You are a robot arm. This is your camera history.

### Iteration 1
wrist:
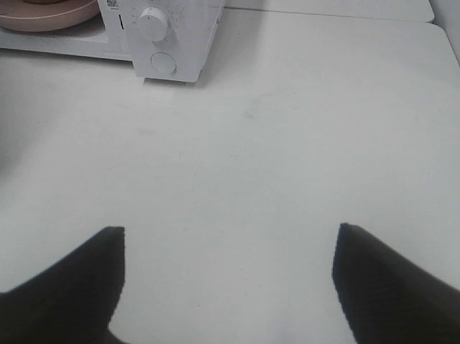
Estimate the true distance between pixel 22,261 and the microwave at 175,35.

314 mm


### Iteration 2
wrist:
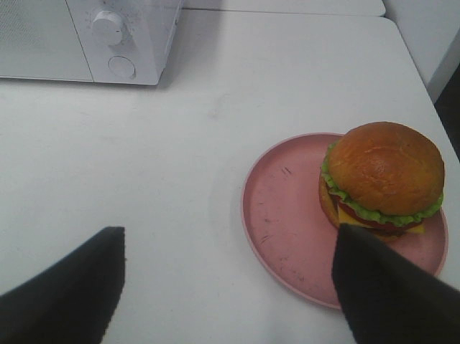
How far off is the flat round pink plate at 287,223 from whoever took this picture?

385 mm

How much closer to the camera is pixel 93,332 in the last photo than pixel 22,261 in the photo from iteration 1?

275 mm

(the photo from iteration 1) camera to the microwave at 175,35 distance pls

464 mm

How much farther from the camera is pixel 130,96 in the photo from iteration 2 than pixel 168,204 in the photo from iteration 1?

114 mm

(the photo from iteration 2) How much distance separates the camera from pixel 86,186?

423 mm

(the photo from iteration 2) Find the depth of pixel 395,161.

313 mm

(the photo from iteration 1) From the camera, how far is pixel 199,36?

493 mm

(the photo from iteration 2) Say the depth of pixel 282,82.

548 mm

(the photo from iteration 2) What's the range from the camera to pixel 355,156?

330 mm

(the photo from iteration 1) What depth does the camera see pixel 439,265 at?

363 mm

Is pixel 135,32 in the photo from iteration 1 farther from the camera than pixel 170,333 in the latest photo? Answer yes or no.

yes

